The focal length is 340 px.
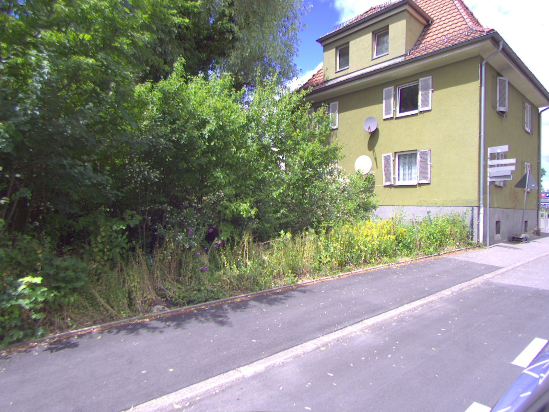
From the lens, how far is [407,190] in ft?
46.1

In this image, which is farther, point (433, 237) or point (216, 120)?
point (433, 237)

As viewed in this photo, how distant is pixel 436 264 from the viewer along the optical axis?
330 inches

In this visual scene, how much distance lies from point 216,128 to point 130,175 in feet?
5.60

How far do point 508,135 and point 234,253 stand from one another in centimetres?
1334

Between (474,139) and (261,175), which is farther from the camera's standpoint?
(474,139)

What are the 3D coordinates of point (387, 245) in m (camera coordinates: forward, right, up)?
(8.71, 2.83, -0.97)

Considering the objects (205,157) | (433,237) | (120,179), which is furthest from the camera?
(433,237)

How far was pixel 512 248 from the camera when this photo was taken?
11979 millimetres

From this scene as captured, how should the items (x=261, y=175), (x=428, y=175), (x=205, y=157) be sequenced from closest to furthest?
(x=205, y=157), (x=261, y=175), (x=428, y=175)

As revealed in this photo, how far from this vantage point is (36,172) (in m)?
4.15

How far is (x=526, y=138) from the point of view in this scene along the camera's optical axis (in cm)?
1611

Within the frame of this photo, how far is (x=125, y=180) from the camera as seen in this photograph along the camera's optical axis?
18.3ft

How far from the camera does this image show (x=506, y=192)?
14.1m

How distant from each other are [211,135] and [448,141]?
403 inches

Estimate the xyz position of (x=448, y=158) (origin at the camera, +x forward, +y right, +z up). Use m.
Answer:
(12.91, 6.44, 1.71)

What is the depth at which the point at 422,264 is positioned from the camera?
27.4 ft

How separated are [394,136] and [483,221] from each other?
4.63m

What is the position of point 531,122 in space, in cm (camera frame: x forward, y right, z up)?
(1668, 1218, 381)

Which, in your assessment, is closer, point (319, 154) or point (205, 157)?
point (205, 157)

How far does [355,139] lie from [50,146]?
43.8 ft

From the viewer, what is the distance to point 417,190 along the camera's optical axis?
45.0ft

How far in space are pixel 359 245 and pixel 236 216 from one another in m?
3.11
